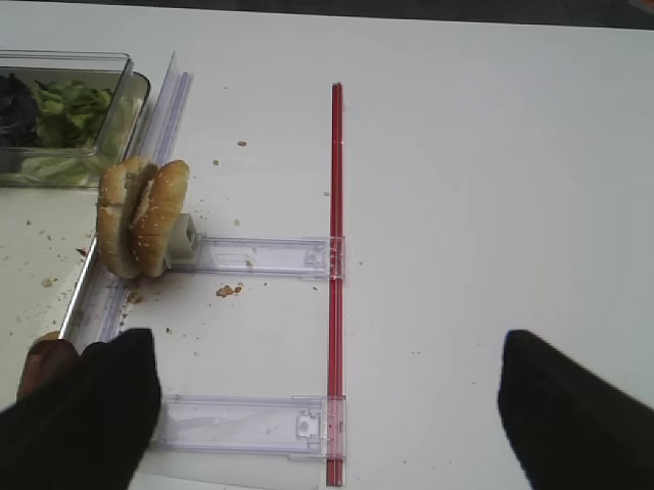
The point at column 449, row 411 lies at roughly 0.34m from the camera.
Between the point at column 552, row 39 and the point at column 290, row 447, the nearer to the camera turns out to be the point at column 290, row 447.
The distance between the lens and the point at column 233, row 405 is 0.34m.
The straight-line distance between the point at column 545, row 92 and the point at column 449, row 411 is 0.39m.
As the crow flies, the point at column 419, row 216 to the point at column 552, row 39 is 0.36m.
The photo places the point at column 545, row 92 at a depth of 0.56m.
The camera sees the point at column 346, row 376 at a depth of 0.35m.
